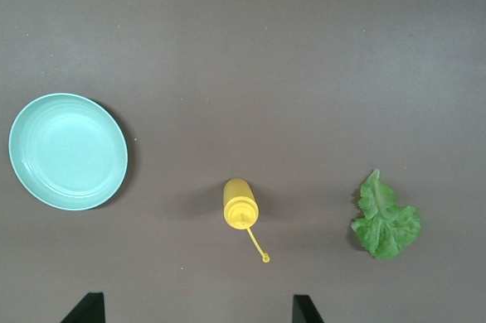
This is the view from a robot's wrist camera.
Prompt: Which direction, left or right, aligns the end effector with the yellow squeeze bottle at 240,204?
Response: Right.

Prompt: Estimate how much forward motion is left before the fingertips come level with the yellow squeeze bottle at 240,204.
Response: 27.1 cm.

Prompt: How much do I need to move up or down, in my own frame, to center the gripper on the yellow squeeze bottle at 240,204?
Response: Should be 0.2 cm up.

